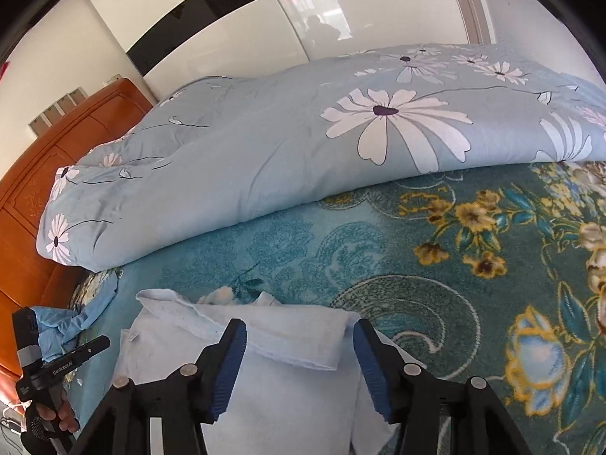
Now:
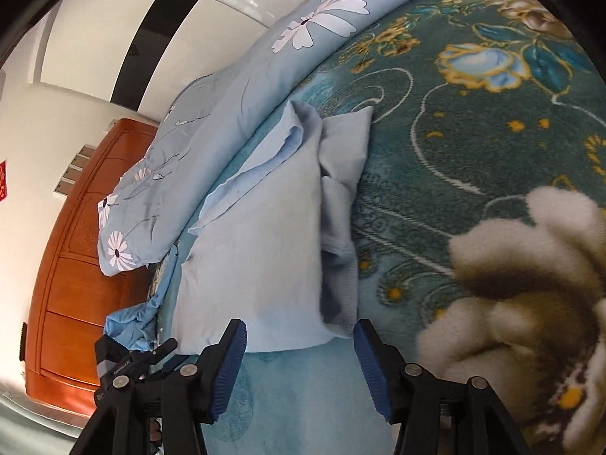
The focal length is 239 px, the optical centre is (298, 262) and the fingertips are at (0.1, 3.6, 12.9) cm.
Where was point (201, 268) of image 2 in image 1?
[143, 363]
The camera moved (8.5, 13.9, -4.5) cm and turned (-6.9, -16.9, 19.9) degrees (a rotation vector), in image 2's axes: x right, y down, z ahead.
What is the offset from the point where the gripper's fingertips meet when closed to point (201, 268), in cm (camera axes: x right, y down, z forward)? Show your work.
Match in image 1: (143, 363)
Lens distortion: too large to triangulate
Depth ≈ 32.3 cm
Right of the camera ≈ -13.9 cm
Down from the camera ≈ 0.9 cm
Offset = (right, down, depth) - fingertips = (-13.9, 0.9, 32.3) - (0.1, 3.6, 12.9) = (-14.0, -2.7, 19.4) cm
Would closing now pinch that exact spot? no
